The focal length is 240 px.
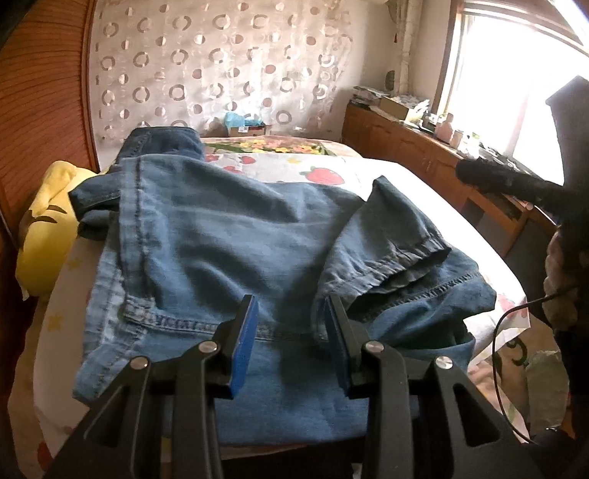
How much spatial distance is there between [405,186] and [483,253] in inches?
8.89

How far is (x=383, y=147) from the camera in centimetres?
176.1

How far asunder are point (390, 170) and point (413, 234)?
0.373 metres

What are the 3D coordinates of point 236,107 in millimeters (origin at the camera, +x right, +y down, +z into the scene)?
(-503, -1139, 1769)

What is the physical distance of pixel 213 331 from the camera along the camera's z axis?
142 millimetres

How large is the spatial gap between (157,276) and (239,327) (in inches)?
3.78

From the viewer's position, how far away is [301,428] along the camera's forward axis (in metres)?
0.105

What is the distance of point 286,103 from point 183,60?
998 millimetres

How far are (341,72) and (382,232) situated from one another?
2.217 metres

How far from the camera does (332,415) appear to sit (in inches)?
4.55

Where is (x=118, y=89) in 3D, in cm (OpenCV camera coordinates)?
(-142.0, -122.1, 120.4)

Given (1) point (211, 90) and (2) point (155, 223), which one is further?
(1) point (211, 90)

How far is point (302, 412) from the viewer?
115mm

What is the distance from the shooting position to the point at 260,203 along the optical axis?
0.235 metres

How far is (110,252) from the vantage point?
0.135 meters

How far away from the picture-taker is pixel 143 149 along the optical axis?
1.069 ft

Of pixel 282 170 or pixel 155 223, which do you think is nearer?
pixel 155 223

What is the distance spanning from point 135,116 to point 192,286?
6.791 ft

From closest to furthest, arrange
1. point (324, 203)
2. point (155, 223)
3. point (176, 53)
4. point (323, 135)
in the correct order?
1. point (155, 223)
2. point (324, 203)
3. point (176, 53)
4. point (323, 135)

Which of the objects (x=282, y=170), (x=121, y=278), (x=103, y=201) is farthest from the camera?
(x=282, y=170)

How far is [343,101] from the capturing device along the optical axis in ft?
6.571

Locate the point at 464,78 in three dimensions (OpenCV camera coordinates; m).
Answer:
(1.454, -1.377, 1.251)

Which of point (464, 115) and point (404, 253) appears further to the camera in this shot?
point (464, 115)
